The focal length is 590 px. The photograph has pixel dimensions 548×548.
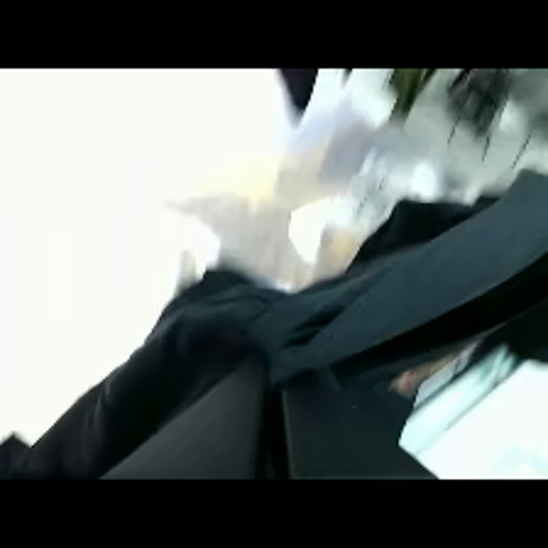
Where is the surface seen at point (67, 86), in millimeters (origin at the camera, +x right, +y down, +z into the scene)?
(-250, -262, 782)

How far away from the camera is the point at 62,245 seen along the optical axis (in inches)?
26.59

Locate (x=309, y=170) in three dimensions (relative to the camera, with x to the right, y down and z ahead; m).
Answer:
(0.082, -0.173, 0.897)

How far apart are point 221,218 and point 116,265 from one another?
0.166m

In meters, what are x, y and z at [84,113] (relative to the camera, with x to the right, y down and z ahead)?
(-0.225, -0.224, 0.775)

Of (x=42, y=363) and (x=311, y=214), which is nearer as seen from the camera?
(x=42, y=363)

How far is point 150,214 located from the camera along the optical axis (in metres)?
0.745

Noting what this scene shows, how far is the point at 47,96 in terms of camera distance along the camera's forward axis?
76.3 centimetres

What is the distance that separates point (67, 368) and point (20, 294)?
0.317ft

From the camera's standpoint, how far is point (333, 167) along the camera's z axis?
0.922m

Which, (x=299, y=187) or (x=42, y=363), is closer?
(x=42, y=363)

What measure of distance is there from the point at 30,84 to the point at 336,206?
0.454m

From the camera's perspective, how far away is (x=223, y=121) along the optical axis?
87.0cm

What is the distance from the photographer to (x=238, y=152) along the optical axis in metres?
0.855

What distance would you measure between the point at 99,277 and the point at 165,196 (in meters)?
0.153

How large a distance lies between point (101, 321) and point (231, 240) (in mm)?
212

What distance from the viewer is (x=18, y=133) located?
721 millimetres

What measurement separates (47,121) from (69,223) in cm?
15.3

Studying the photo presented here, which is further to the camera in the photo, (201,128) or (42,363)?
(201,128)

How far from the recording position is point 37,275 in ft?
2.125

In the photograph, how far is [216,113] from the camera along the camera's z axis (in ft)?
2.856
